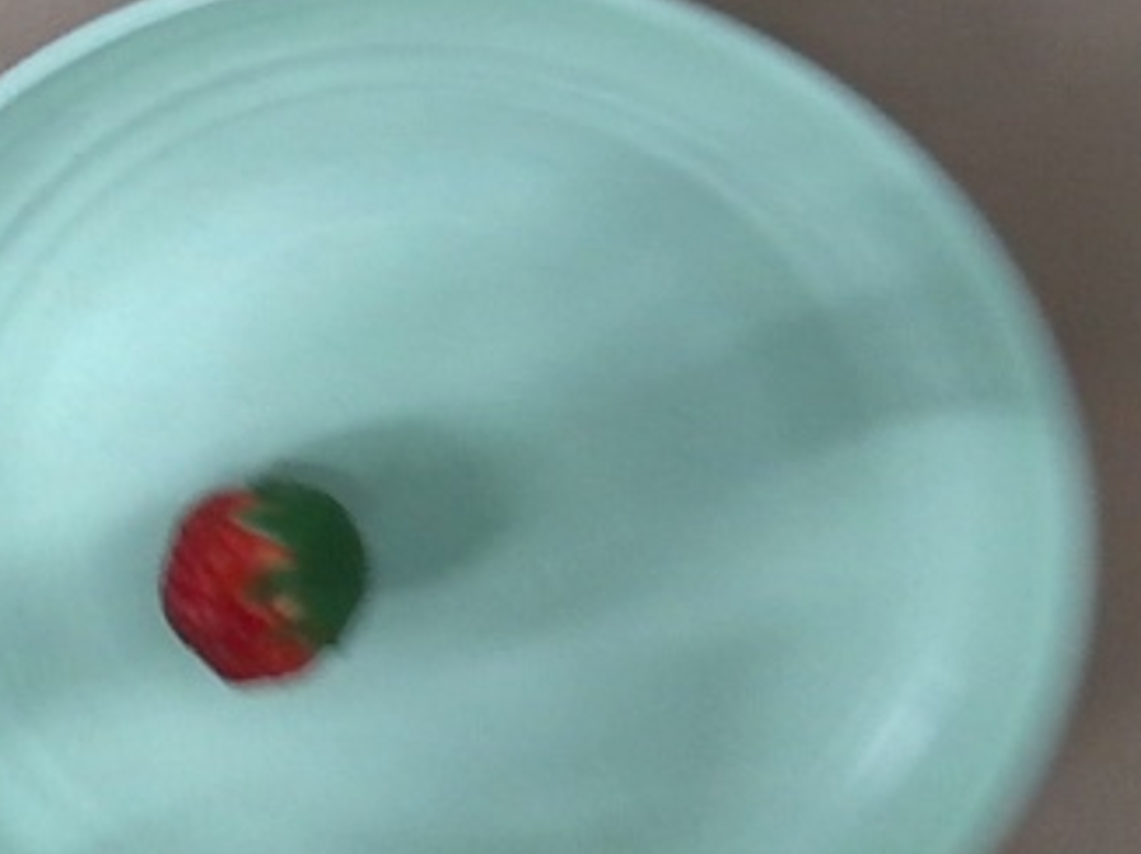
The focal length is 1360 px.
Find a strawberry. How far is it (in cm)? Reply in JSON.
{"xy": [264, 572], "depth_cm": 20.3}
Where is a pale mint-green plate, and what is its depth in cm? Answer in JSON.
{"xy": [677, 390], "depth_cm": 21.3}
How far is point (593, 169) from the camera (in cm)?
20.1
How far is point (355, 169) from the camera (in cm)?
20.4
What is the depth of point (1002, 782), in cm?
21.5
